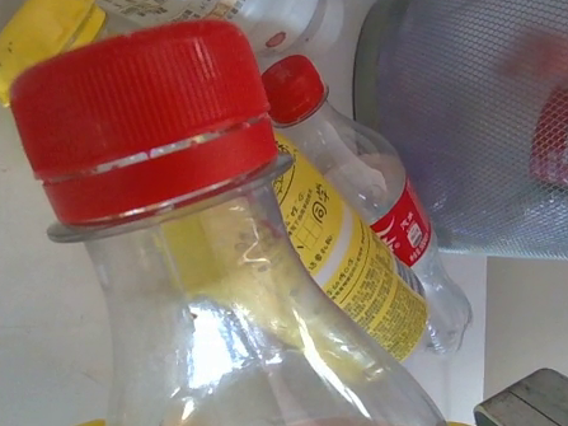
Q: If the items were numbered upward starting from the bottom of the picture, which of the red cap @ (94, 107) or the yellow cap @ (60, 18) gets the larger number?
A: the yellow cap
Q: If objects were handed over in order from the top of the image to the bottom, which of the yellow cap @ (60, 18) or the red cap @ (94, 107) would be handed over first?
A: the yellow cap
